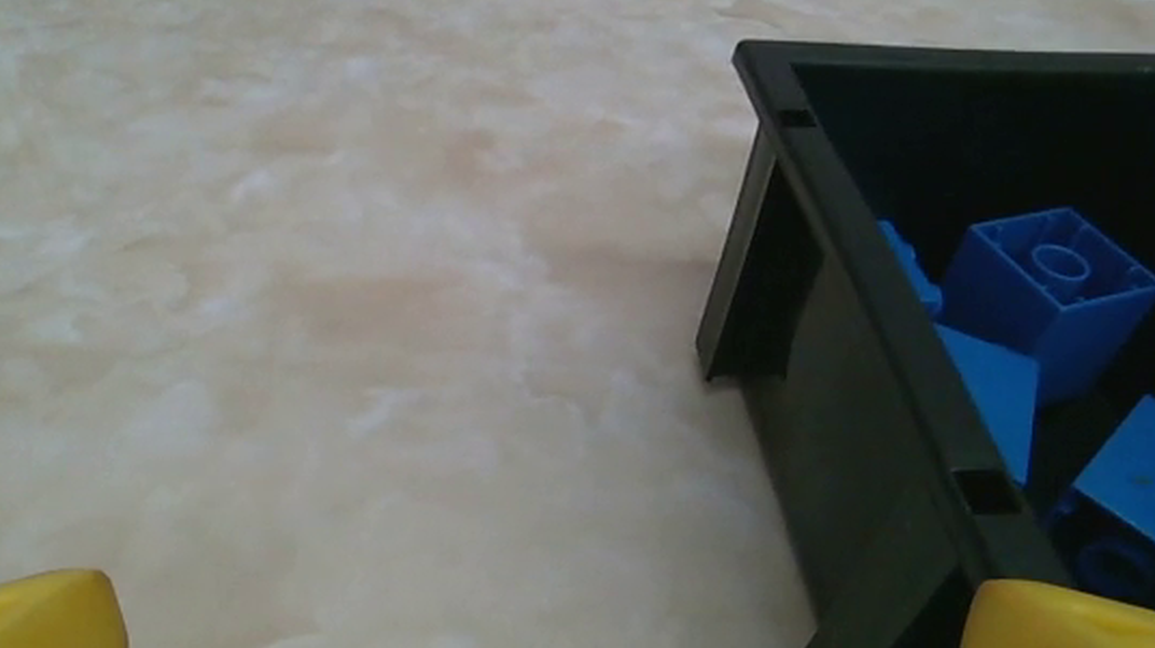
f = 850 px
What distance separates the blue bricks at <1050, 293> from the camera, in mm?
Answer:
192 mm
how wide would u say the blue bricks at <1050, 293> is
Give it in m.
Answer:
0.045 m
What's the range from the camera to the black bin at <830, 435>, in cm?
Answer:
16.1 cm
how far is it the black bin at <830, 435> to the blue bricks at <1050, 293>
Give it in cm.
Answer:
7.4 cm
